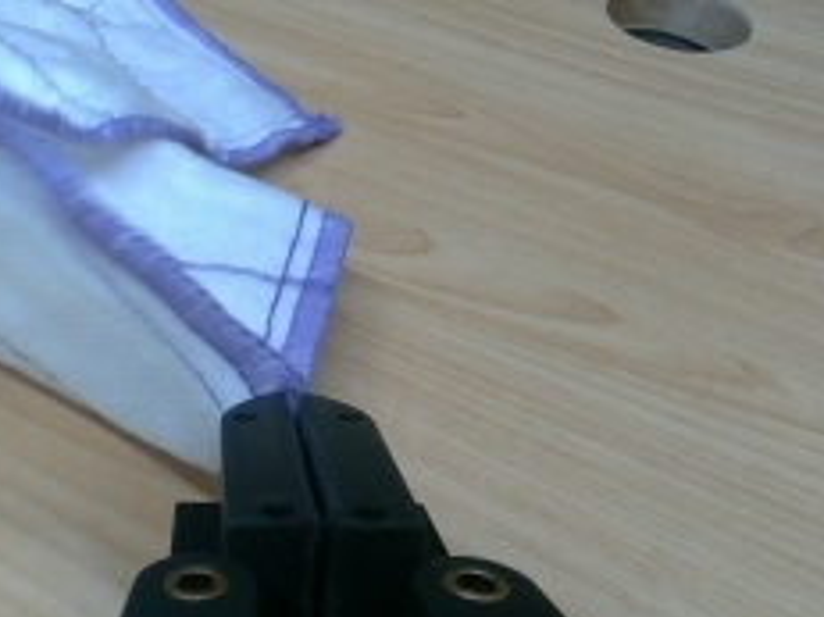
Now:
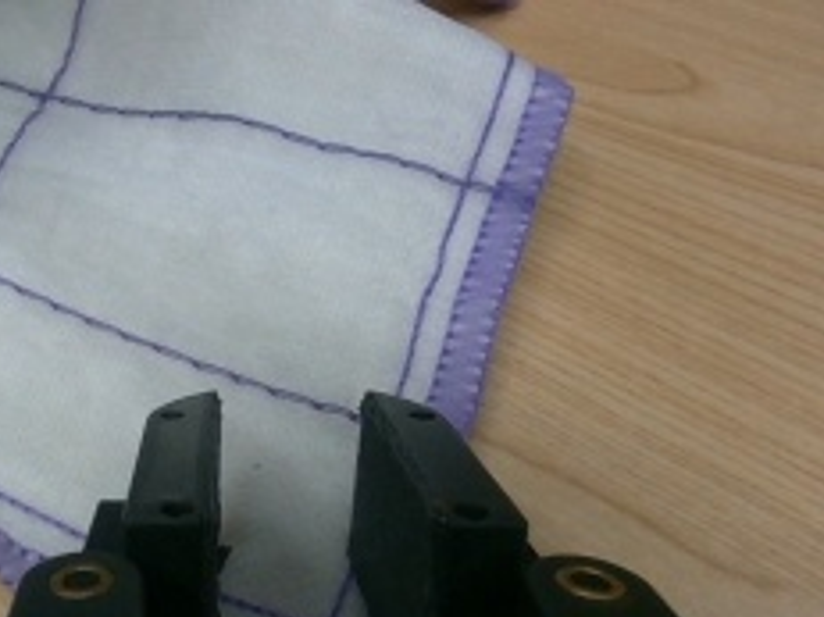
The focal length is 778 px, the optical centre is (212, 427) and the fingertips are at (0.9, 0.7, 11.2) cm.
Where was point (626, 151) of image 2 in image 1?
[375, 297]
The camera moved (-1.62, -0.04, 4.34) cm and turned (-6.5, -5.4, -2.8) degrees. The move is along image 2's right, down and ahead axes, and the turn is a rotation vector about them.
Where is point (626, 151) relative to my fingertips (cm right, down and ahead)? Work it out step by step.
In image 1: (375, 297)
Lens distortion: small
Without the rotation = (375, 297) rotated by (6.5, 5.4, 2.8) degrees = (467, 210)
Disparity in x = 467 - 626 = -159 px
Pixels from centre = 467 - 212 = 255 px
Depth = (focal length * move right - pixels from centre * move ahead) / disparity = (778 * (-1.62) - 255 * 4.34) / (-159) = (-1260.36 - 1106.7) / (-159) = -2367.06 / (-159) = 14.9 cm
Right of the camera = (x - centre x) * depth / focal length = (626 - 212) * 14.9 / 778 = 7.9 cm
Down from the camera = (y - centre y) * depth / focal length = (151 - 427) * 14.9 / 778 = -5.3 cm
From the fingertips = (right, down, depth) - fingertips = (7.9, -5.3, 14.9) - (0.9, 0.7, 11.2) = (7.0, -6.0, 3.7) cm
Would the fingertips close on that exact spot? no
